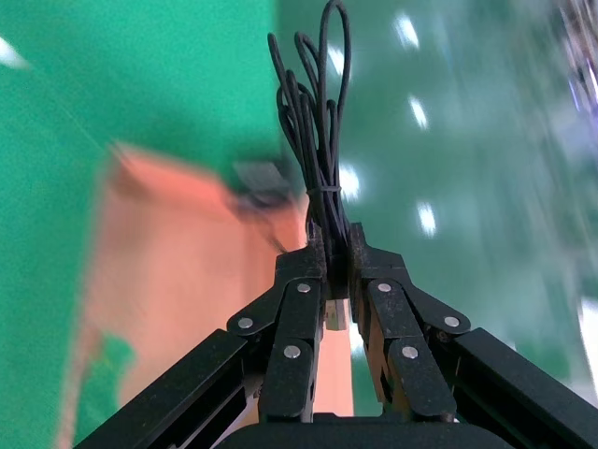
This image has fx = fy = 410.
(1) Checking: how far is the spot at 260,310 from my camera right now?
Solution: 0.11 m.
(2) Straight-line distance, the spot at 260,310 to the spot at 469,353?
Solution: 0.05 m.
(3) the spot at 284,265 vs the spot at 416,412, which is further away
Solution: The spot at 284,265.
